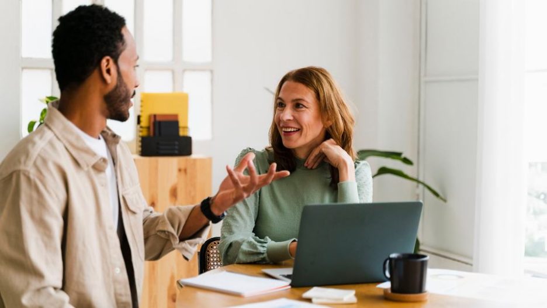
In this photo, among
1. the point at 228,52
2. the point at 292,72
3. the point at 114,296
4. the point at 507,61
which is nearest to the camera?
the point at 114,296

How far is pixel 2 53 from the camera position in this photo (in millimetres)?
4109

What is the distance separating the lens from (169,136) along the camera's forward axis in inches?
161

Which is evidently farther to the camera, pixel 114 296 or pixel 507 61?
pixel 507 61

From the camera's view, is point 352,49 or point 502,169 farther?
point 352,49

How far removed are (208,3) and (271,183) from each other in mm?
2126

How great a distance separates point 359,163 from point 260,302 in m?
1.08

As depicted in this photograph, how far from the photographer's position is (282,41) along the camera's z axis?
461cm

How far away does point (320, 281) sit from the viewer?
78.2 inches

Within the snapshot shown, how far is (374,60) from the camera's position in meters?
4.64

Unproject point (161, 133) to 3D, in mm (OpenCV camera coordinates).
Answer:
(-610, -113, 4090)

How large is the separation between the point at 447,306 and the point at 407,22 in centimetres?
308

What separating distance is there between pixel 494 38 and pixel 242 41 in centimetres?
158

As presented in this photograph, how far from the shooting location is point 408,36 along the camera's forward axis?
4.65 m

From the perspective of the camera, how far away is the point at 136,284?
2.04m

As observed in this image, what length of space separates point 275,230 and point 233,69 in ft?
6.84

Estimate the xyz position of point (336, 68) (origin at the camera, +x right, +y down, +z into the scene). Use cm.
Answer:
(40, -54, 475)

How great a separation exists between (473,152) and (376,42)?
38.2 inches

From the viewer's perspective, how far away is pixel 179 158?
13.3 ft

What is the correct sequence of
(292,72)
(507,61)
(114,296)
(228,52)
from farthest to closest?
1. (228,52)
2. (507,61)
3. (292,72)
4. (114,296)

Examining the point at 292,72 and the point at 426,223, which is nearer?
the point at 292,72

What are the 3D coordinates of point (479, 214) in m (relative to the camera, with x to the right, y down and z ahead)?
(1.00, 0.29, 3.66)

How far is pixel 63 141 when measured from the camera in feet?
6.09
